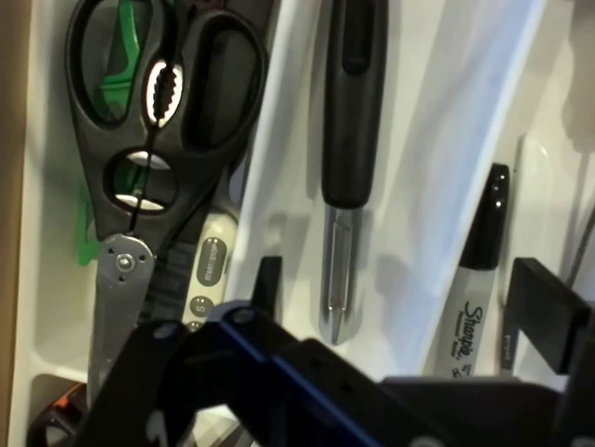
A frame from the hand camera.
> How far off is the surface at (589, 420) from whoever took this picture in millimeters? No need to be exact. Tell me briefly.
73 mm or so.
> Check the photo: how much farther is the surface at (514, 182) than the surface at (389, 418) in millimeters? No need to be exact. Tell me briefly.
Roughly 141 mm farther from the camera.
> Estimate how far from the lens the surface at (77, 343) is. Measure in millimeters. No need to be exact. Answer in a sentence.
It's about 230 mm away.
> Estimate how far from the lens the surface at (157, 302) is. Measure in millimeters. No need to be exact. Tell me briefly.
About 221 mm from the camera.
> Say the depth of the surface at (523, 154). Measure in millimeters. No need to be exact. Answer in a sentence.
I'd say 212 mm.
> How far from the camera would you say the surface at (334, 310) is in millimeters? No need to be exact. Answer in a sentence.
I'd estimate 226 mm.
